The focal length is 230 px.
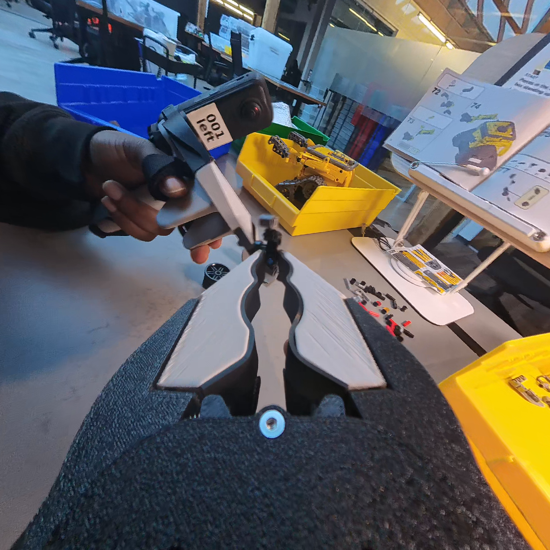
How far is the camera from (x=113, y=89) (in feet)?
1.461

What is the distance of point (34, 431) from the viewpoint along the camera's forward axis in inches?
5.61

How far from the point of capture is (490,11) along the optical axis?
304.4cm

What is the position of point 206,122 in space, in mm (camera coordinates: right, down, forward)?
(-66, -148, 224)

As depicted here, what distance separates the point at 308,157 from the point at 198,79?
14.796 feet

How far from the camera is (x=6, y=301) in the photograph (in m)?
0.190

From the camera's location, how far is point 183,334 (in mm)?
78

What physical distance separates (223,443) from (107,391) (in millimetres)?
39

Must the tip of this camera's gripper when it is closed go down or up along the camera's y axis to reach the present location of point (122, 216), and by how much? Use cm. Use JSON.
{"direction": "up", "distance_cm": 3.6}

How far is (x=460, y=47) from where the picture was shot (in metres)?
3.246

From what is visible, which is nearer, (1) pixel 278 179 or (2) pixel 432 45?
(1) pixel 278 179

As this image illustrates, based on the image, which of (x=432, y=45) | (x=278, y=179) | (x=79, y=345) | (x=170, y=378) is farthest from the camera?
(x=432, y=45)

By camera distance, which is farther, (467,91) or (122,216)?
(467,91)

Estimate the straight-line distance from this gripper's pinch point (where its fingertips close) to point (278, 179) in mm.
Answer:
450

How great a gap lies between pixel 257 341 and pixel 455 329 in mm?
336

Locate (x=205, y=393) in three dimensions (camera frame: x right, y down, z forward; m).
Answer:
(-0.019, 0.032, 0.062)

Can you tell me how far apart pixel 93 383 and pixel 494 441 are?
1.049 feet

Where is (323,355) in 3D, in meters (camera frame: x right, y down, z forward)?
(0.015, 0.025, 0.072)

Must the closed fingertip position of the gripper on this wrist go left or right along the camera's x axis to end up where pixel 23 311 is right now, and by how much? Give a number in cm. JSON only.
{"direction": "left", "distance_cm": 20.6}

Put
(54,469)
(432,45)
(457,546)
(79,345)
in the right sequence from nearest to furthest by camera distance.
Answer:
(457,546) < (54,469) < (79,345) < (432,45)

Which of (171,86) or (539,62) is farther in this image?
(171,86)

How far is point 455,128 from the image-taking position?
35.4 cm

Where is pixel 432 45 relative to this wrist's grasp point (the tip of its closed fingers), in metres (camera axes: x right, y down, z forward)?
(2.285, -3.315, 3.197)

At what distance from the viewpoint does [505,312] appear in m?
1.639

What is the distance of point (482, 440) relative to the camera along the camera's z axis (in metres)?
0.197

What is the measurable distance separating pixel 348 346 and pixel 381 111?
17.375 feet

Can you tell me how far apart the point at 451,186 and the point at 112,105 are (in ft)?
2.043
